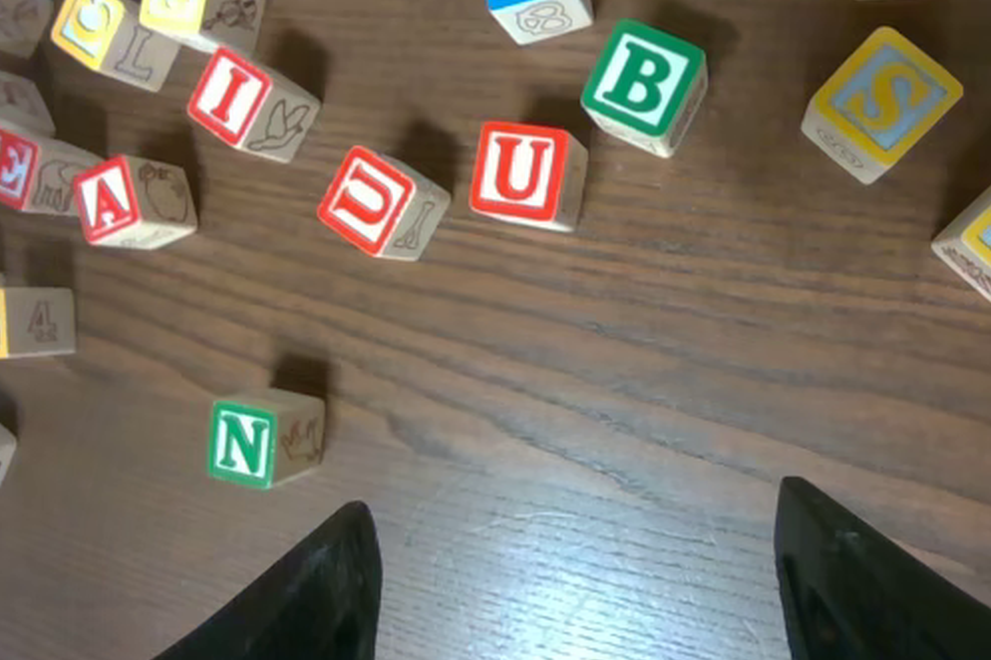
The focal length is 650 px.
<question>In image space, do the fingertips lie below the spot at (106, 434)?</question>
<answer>Yes.</answer>
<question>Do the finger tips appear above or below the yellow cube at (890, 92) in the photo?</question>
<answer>Below.</answer>
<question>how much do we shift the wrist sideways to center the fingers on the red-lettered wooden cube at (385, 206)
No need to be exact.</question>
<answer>Left 6 centimetres.</answer>
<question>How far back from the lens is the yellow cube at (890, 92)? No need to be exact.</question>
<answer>18 centimetres.</answer>
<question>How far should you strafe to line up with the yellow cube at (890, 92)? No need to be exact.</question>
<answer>Right 9 centimetres.</answer>
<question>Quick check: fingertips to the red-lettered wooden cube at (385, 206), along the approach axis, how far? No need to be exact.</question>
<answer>15 centimetres.</answer>
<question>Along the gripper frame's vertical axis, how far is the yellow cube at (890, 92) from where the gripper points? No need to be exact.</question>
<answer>Up 5 centimetres.</answer>
